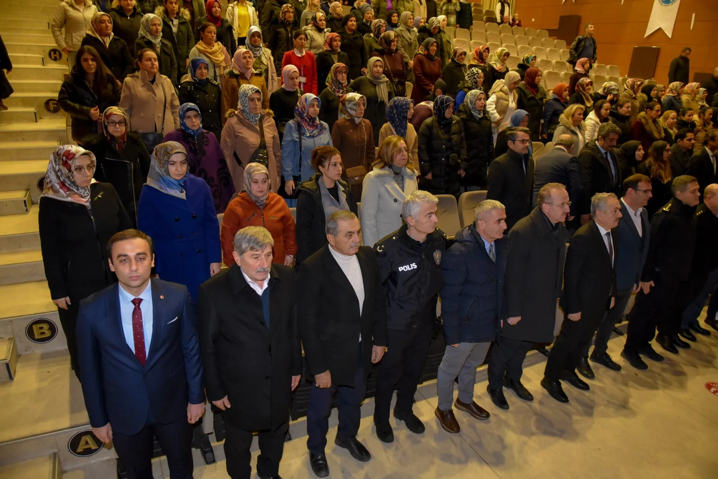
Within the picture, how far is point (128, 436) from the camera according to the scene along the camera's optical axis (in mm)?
2143

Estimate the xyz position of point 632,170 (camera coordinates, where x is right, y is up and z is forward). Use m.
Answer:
(3.33, 0.84, 5.31)

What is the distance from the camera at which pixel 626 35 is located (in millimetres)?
12820

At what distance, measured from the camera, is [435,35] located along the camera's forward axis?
6992mm

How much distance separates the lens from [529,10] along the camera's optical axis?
1544cm

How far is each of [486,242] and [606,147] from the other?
2.68 m

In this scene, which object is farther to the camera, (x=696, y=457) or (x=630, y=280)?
(x=630, y=280)

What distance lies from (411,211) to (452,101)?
8.04ft

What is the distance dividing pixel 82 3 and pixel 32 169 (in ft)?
7.14

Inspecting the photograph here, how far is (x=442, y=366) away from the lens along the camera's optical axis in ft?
10.3

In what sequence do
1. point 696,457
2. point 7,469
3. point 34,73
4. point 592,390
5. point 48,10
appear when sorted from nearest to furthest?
1. point 7,469
2. point 696,457
3. point 592,390
4. point 34,73
5. point 48,10

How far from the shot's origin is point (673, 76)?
33.7 ft

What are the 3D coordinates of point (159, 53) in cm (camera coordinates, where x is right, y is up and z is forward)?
(-224, 209, 490)

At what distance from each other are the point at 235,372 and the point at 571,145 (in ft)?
13.6

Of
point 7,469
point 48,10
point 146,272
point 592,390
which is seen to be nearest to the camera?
point 146,272

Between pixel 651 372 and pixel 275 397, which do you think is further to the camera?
pixel 651 372

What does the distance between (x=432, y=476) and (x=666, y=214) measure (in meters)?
3.16

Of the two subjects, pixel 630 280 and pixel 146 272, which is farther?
pixel 630 280

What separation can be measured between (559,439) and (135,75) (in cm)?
477

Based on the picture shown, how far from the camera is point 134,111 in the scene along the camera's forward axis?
4113 mm

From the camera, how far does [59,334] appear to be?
3.29 meters

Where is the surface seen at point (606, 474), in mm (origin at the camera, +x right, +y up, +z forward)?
(1648, -1570, 2916)

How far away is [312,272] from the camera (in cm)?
245
